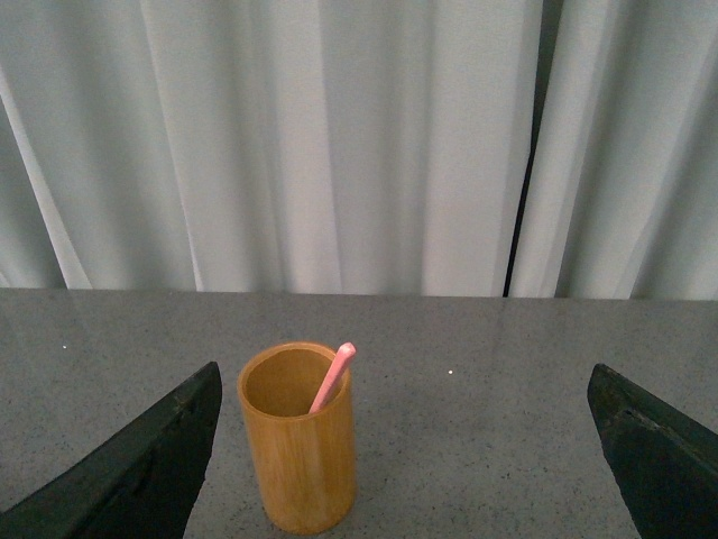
Please tell me the depth of the point at (x=613, y=60) as seen from the camera. I need it in inches.
Approx. 20.0 inches
Depth to the point at (x=654, y=267), please. I need it in inches.
Approx. 25.7 inches
Checking: how far is the point at (x=98, y=332) from the point at (x=613, y=60) (inches)?
Approx. 28.1 inches
what depth is the point at (x=697, y=162) at
I need it in inches.
Approx. 22.0 inches
Seen from the camera, which is farther off, the point at (x=512, y=330) or the point at (x=480, y=56)?
The point at (x=512, y=330)
Not the pixel distance, the real one: how far is the point at (x=697, y=162) from the point at (x=512, y=330) (inches)?
Approx. 12.4 inches
